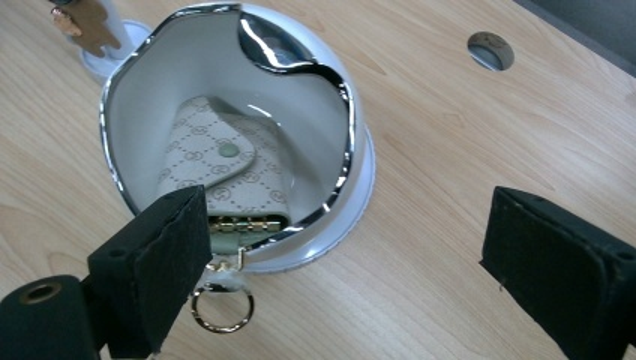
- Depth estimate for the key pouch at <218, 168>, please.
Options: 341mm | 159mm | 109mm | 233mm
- 159mm
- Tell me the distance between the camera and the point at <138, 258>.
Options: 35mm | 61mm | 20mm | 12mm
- 61mm
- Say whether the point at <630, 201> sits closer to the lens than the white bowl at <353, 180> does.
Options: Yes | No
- No
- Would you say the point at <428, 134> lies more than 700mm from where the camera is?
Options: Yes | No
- No
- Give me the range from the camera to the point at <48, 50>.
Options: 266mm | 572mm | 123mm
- 266mm
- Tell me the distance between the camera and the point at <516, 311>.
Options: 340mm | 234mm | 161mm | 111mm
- 234mm
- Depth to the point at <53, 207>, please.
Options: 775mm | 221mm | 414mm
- 221mm
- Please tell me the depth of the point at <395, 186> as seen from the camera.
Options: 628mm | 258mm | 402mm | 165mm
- 258mm
